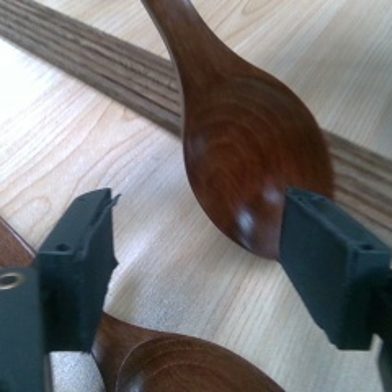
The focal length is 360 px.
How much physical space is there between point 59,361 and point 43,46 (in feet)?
0.517

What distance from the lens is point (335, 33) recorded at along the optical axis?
222 millimetres

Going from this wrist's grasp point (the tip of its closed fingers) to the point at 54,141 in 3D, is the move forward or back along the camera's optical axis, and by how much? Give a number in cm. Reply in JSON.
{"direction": "forward", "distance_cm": 3.9}

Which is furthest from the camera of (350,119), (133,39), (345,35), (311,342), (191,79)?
(345,35)

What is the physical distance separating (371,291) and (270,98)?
52mm

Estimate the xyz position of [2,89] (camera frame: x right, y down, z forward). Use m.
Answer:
(-0.096, -0.053, 0.167)

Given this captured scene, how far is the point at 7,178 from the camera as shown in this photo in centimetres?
13.9

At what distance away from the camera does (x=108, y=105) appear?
168 mm

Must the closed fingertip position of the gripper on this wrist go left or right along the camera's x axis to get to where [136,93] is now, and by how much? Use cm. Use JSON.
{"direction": "left", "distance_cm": 2.8}

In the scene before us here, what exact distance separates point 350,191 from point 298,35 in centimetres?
11.7

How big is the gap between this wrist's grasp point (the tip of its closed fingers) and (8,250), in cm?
6.4

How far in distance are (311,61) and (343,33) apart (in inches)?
1.55

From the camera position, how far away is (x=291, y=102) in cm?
9.6

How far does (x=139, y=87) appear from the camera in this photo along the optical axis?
0.171 meters

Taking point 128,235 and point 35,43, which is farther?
point 35,43

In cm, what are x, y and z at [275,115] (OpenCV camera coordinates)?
(2.1, -2.1, 9.6)

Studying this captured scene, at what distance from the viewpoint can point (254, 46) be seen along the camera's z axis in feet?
0.675

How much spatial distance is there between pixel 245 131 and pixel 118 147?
76 millimetres

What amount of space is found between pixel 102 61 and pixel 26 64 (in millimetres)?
40

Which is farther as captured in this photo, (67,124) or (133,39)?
(133,39)

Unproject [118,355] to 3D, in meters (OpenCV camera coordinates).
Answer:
(-0.019, 0.039, 0.085)

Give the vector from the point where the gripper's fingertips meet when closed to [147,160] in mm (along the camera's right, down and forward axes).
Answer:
(-20, -23, 39)

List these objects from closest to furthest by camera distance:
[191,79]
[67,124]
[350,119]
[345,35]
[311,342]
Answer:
[191,79]
[311,342]
[67,124]
[350,119]
[345,35]

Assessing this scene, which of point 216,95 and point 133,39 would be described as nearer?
point 216,95

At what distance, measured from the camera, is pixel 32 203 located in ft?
0.441

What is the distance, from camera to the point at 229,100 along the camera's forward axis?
95 mm

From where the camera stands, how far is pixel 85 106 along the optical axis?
6.53 inches
